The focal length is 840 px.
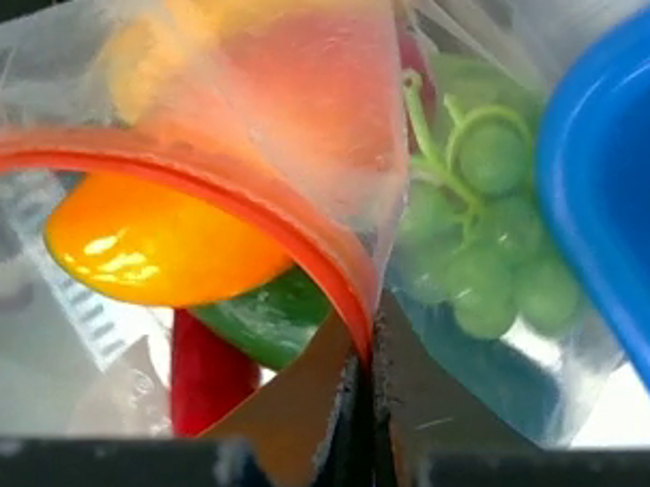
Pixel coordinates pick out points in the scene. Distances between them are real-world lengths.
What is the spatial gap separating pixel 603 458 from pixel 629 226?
20.5 cm

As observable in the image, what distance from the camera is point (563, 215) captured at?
221 millimetres

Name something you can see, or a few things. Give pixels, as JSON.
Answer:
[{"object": "orange-red zipper", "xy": [136, 161]}]

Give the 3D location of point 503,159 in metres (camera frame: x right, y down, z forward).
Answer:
(0.054, -0.026, 0.245)

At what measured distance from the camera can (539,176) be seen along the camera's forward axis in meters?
0.222

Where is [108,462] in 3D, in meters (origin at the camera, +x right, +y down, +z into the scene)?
(-0.009, 0.009, 0.034)

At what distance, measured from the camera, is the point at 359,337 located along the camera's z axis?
11.9 cm

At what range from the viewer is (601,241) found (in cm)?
21.9

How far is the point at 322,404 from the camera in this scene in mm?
93

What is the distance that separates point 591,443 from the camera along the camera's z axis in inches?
14.79

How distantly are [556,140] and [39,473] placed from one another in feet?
0.657

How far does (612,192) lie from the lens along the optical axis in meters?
0.222

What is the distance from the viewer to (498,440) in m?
0.083
